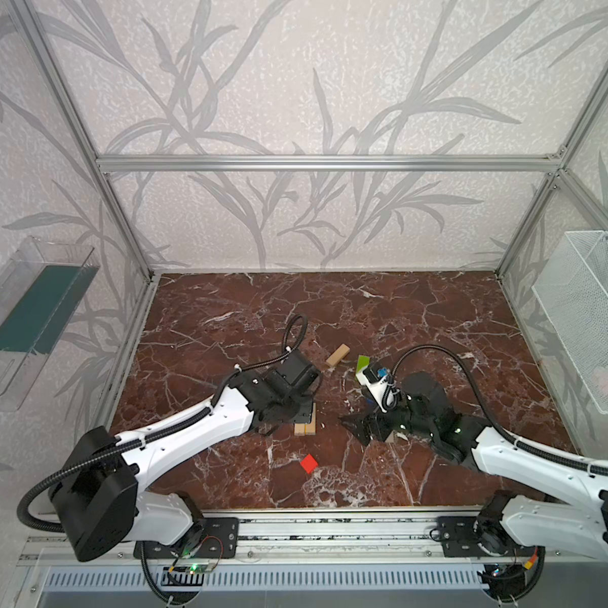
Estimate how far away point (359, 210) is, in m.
1.114
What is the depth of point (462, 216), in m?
1.132
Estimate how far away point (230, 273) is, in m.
1.240
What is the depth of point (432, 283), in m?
1.218
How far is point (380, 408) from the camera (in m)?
0.722
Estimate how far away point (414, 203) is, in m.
1.092
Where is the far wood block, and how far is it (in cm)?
(339, 352), 102.8 cm
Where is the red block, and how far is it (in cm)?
(309, 463), 84.7 cm
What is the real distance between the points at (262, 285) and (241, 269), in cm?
11.5
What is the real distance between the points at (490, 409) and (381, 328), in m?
0.351
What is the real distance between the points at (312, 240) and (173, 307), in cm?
48.2
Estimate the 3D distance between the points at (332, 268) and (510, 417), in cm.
68.0
